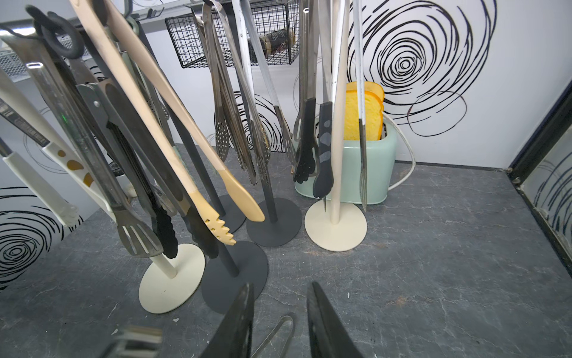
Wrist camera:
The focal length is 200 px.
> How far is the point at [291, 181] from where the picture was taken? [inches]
24 inches
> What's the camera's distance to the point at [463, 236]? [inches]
16 inches
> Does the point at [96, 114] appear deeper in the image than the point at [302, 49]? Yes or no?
no
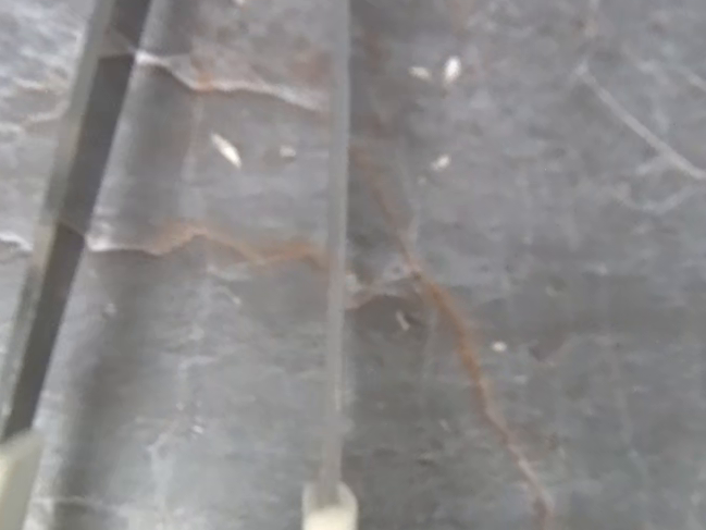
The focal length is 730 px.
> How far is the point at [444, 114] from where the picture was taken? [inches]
3 inches
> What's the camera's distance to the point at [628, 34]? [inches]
3 inches
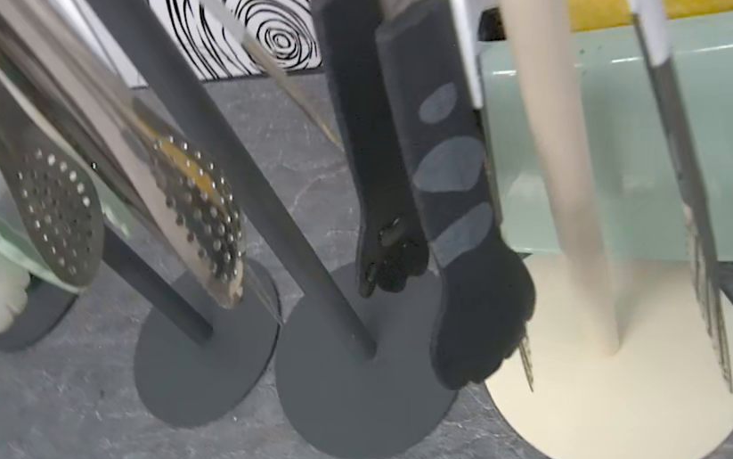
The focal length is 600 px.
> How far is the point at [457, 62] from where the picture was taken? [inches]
6 inches
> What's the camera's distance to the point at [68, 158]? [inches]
8 inches
